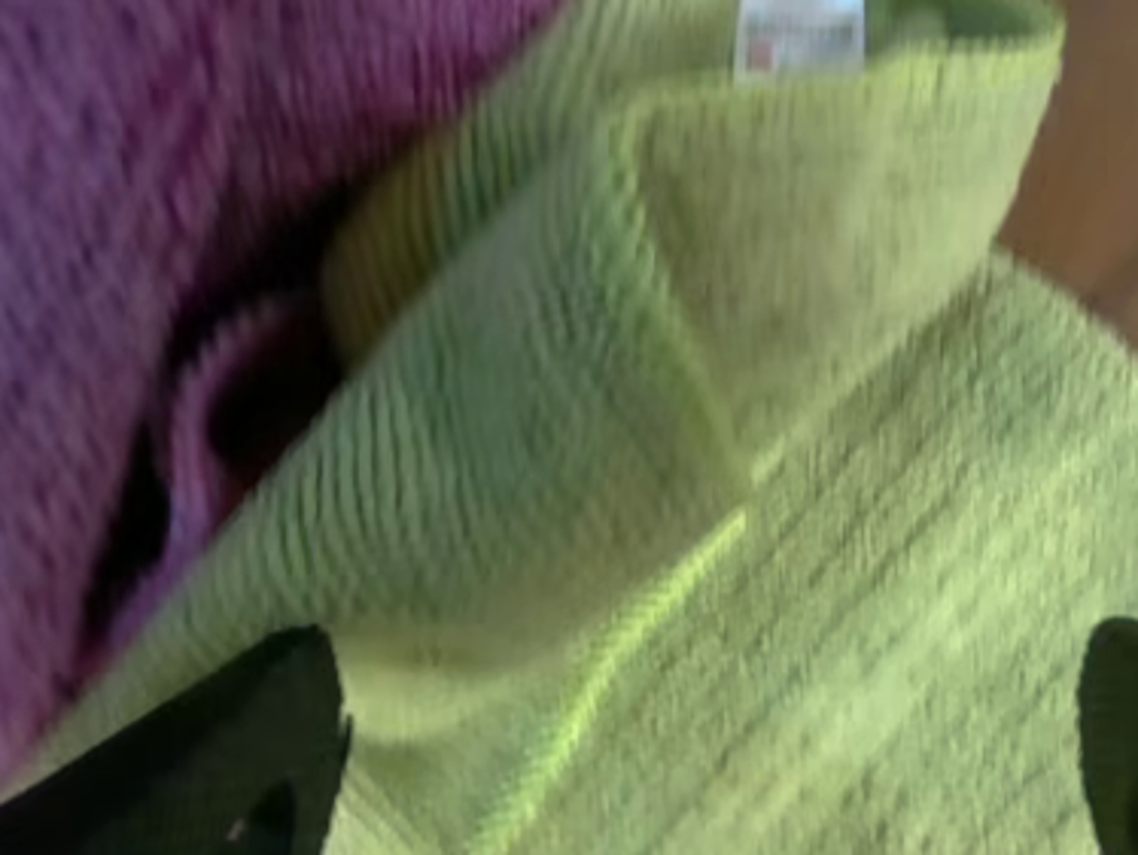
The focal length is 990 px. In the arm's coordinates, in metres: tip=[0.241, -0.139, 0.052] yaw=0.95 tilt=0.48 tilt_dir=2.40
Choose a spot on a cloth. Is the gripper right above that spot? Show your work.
Cloth: at (728, 272)
Where the gripper would land: (673, 579)
Error right in the image ≈ 0.004 m
Error up in the image ≈ 0.043 m
Image right, in the arm's axes = (cos(yaw), sin(yaw)) = (cos(0.95), sin(0.95)) = (0.582, 0.813)
Image up, in the arm's axes = (-sin(yaw), cos(yaw)) = (-0.813, 0.582)
Move = error right × image right + error up × image up = 0.004 × (0.582, 0.813) + 0.043 × (-0.813, 0.582) = (-0.033, 0.028) m
Target = tip + move = (0.241, -0.139) + (-0.033, 0.028) = (0.208, -0.111) m
Length of the move = √((-0.033)² + 0.028²) = 0.043 m
Lined up (within 0.02 m)? 0.043 ≥ 0.02, so no
